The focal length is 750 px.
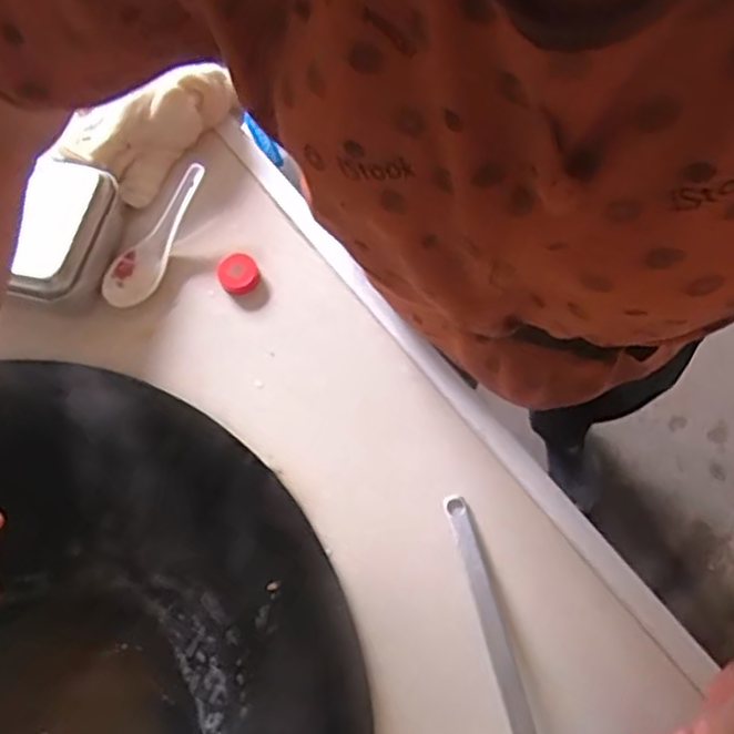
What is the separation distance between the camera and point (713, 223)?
275mm

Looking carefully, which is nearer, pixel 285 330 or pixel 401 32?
pixel 401 32

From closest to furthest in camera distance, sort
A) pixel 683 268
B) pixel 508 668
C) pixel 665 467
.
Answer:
pixel 683 268, pixel 508 668, pixel 665 467

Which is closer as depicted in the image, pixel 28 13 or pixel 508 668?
pixel 28 13

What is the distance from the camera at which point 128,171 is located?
2.000 feet

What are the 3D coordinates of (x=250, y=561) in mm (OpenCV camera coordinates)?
(-87, 145, 555)

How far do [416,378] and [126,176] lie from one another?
28.9cm

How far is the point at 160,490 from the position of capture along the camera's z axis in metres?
0.55

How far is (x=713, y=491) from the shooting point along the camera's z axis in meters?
1.29

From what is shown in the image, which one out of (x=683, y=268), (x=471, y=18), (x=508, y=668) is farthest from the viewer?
(x=508, y=668)

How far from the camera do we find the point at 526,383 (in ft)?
1.64

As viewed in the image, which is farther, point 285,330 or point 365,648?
point 285,330

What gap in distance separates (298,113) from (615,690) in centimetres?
39.7

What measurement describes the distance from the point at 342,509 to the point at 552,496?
15.0cm

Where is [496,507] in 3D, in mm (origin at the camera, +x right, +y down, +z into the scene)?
(91, 99, 528)

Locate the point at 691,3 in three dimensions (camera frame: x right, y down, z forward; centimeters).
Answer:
(9.2, -10.3, 21.1)

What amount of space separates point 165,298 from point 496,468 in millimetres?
288

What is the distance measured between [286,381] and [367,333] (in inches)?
2.88

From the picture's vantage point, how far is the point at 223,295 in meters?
0.59

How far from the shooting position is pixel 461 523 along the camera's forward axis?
1.721ft

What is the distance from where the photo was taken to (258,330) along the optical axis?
584 millimetres

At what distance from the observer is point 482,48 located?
0.833 ft

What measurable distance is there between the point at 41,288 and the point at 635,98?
0.44 m
